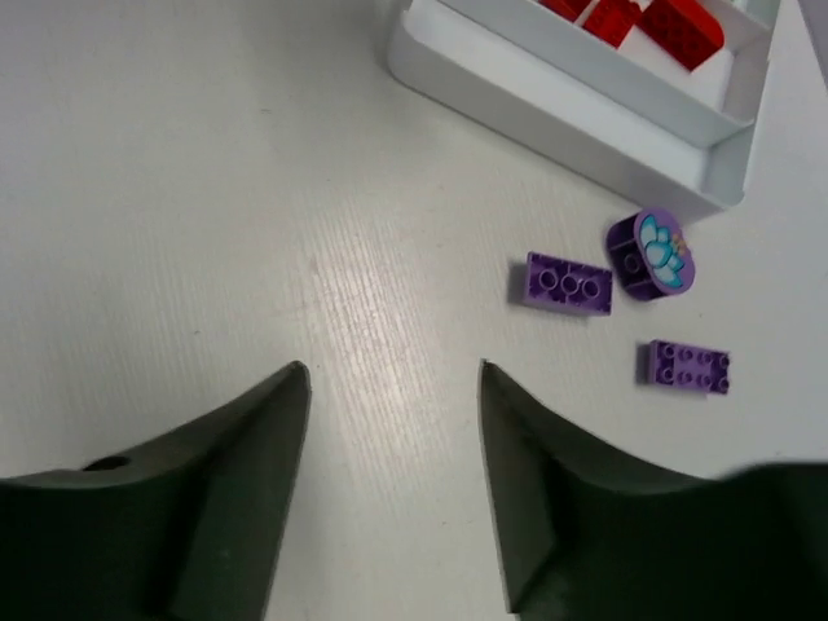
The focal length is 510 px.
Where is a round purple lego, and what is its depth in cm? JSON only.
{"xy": [648, 239], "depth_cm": 34.3}
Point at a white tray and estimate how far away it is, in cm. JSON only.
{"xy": [619, 132], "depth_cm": 38.4}
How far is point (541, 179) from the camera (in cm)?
36.4
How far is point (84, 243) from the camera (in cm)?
28.0
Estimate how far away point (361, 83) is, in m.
0.337
